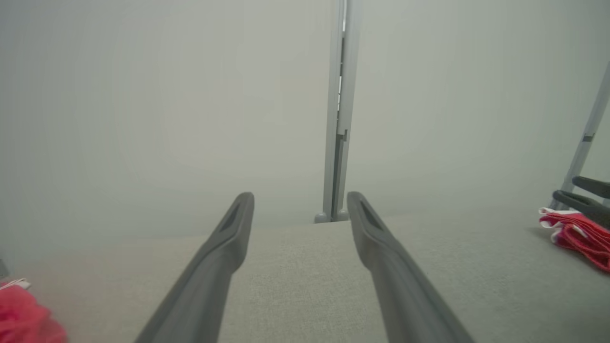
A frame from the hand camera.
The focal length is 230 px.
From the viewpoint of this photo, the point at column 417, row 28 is 60.4 cm away.
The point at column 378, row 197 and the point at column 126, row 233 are 75.9 cm apart.
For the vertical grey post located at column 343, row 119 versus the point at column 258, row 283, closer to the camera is the point at column 258, row 283.
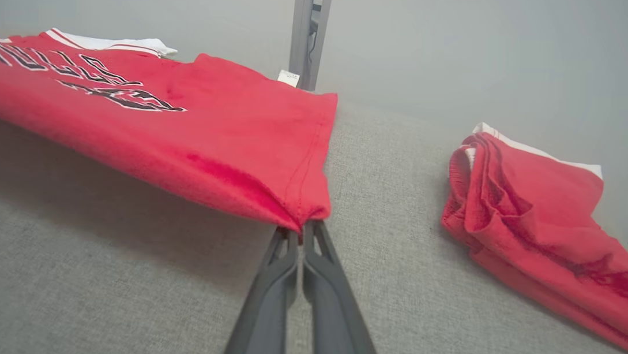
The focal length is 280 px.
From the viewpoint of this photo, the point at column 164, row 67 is 30.1 cm away.
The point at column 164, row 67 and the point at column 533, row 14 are 60.3 cm apart.
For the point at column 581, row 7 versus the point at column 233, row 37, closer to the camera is the point at column 581, row 7.
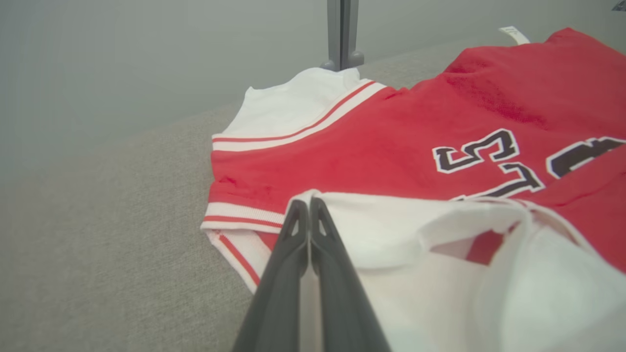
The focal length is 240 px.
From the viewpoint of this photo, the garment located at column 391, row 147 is 16.6 cm away.
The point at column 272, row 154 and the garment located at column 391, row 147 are 8.4 cm apart.
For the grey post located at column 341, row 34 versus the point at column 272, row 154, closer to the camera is the point at column 272, row 154.
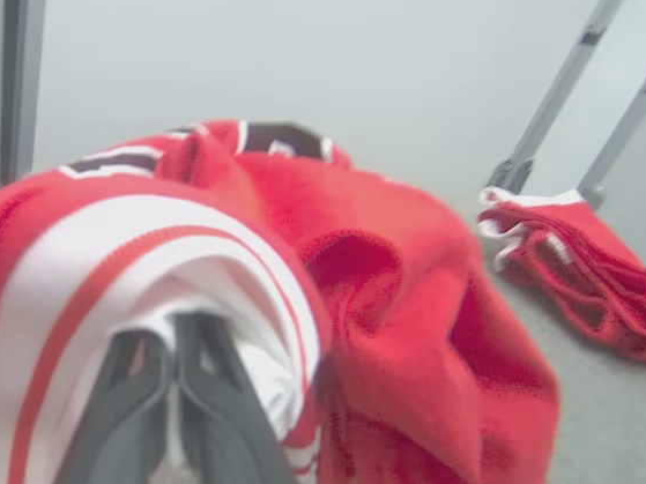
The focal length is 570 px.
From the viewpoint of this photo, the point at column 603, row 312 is 39.8 cm away.
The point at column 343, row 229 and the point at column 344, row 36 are 70.5 cm apart.
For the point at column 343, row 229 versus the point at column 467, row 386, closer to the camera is the point at column 343, row 229.
